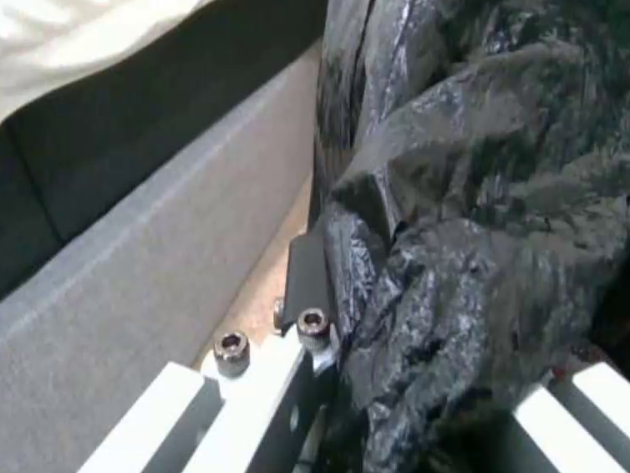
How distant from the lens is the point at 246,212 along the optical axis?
1.990 feet

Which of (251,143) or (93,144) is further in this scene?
(251,143)

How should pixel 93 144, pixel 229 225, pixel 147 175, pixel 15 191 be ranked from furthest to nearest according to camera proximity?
1. pixel 229 225
2. pixel 147 175
3. pixel 93 144
4. pixel 15 191

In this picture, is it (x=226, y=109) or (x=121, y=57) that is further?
(x=226, y=109)

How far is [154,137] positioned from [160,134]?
0.010 m

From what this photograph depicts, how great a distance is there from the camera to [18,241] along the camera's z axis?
14.59 inches

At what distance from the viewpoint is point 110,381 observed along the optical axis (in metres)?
0.432

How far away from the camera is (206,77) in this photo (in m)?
0.526

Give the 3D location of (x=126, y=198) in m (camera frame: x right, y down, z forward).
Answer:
(-0.213, -0.032, 0.456)

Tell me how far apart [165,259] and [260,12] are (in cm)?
30.6

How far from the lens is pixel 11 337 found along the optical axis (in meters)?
0.350

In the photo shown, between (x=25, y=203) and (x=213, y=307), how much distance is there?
246mm

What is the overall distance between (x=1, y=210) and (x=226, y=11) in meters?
0.315

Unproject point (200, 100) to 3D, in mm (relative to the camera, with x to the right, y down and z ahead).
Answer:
(-149, -132, 524)

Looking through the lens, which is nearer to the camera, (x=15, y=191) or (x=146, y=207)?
(x=15, y=191)

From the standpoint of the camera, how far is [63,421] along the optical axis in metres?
0.397

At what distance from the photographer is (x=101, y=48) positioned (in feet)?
1.181

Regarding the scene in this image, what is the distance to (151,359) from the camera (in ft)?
1.556

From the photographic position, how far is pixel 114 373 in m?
0.435

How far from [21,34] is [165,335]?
28.0 centimetres

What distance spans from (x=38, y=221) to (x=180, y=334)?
18.8 cm

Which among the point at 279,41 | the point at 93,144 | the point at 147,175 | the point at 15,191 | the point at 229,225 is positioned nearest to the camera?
the point at 15,191

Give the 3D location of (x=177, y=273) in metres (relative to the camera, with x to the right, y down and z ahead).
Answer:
(-0.167, 0.034, 0.494)
